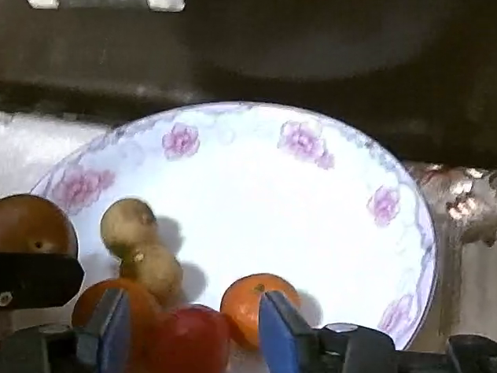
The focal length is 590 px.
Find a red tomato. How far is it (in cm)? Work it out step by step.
Pixel: (190, 351)
Edges: (152, 346), (228, 361)
Apparent size = √((228 − 152)² + (361 − 346)²) = 77 px
Real size ≈ 2.7 cm
Distance from the camera = focal length × real size ÷ apparent size = 590 × 2.7 ÷ 77 = 20.7 cm
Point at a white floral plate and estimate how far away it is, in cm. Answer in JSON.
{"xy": [313, 189], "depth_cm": 26.9}
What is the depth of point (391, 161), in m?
0.25
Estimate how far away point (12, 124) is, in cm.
35.2
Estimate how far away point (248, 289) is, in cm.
21.1
